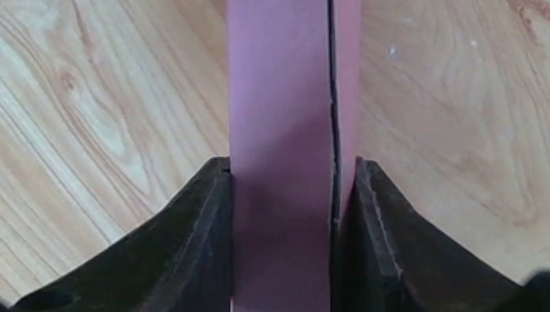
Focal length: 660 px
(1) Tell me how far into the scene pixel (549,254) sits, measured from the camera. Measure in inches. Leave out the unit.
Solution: 8.7
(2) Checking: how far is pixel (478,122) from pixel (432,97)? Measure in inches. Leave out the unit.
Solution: 0.7
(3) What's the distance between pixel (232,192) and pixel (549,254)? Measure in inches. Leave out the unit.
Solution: 5.4
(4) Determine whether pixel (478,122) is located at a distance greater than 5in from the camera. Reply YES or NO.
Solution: YES
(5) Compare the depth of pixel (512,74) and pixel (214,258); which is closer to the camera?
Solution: pixel (214,258)
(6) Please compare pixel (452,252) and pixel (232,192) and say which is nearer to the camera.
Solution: pixel (452,252)
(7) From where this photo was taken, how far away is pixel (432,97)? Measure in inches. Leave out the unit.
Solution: 8.1
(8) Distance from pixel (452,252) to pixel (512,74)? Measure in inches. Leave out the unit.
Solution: 5.0
